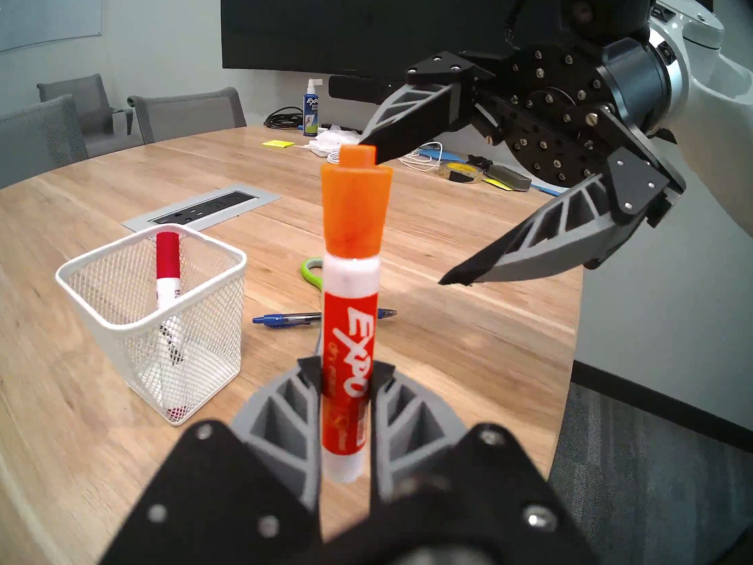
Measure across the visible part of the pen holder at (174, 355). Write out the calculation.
Actual span ≈ 13.3 cm
Edge pixels: (126, 236), (230, 380)
Apparent span = sqrt((230 - 126)^2 + (380 - 236)^2) = 178 px
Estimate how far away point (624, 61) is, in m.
0.126
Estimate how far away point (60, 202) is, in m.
0.538
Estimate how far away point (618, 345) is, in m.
1.099
